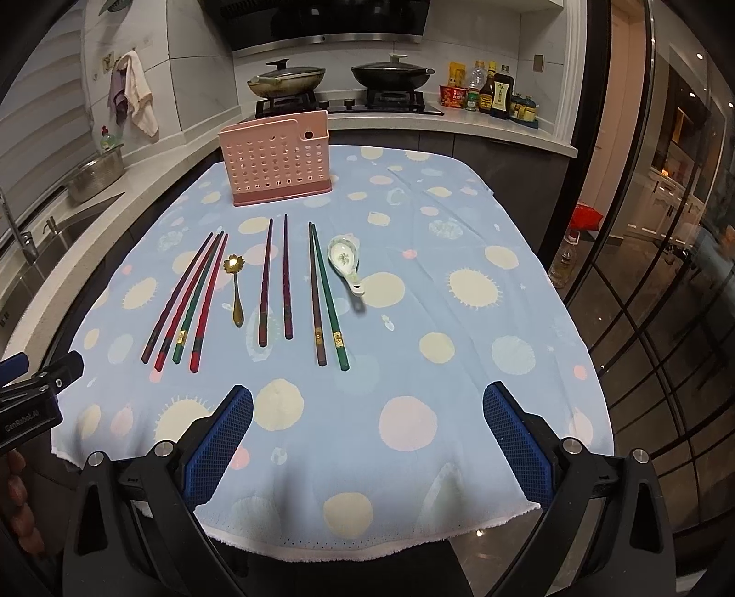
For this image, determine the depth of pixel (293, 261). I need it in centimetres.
About 34.1 centimetres from the camera.
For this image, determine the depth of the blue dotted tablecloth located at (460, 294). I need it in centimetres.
About 30.4 centimetres from the camera.
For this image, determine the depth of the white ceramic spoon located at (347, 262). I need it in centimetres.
About 33.6 centimetres from the camera.
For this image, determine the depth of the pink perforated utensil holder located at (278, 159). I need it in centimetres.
About 40.8 centimetres from the camera.
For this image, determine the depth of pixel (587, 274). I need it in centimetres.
About 89.1 centimetres from the camera.
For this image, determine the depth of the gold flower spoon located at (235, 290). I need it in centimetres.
About 30.9 centimetres from the camera.
